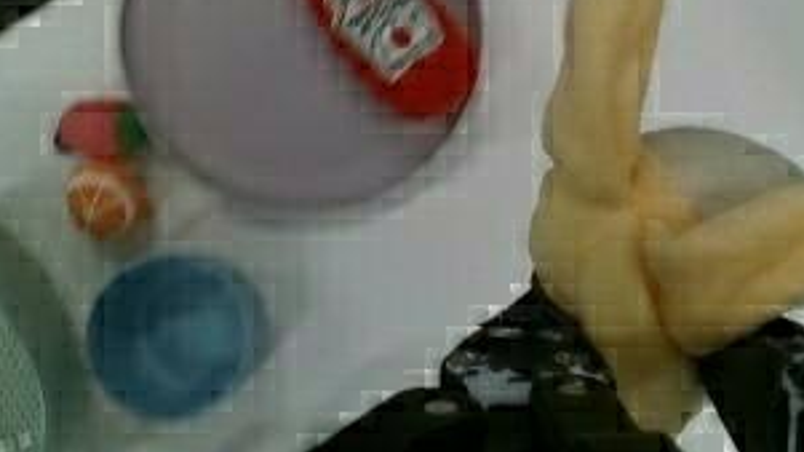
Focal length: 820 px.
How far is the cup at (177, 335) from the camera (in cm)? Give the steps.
Physical size ~ 10.1 cm
Opposite edges: (141, 264), (211, 402)
Size in pixels = sqrt((211 - 141)**2 + (402 - 264)**2) = 155 px
Depth = focal length * physical size / size in pixels = 820 * 10.1 / 155 = 53.4 cm
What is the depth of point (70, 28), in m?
0.523
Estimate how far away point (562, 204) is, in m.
0.161
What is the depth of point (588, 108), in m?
0.156
